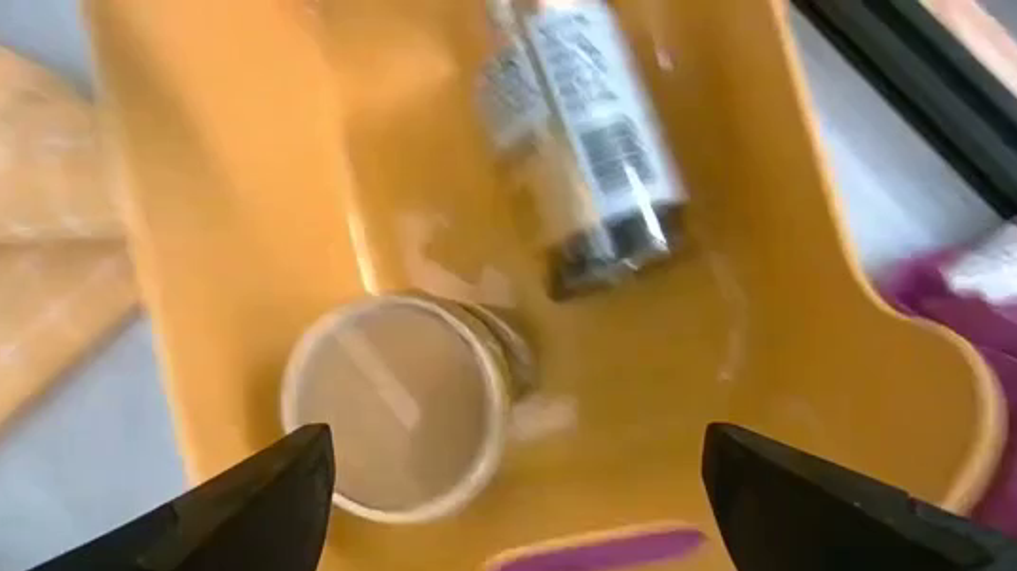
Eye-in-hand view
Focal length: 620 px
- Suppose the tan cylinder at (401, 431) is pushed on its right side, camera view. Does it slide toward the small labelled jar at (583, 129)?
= no
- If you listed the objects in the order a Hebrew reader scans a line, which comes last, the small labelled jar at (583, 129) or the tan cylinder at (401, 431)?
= the tan cylinder
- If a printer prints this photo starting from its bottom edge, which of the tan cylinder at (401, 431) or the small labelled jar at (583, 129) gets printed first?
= the tan cylinder
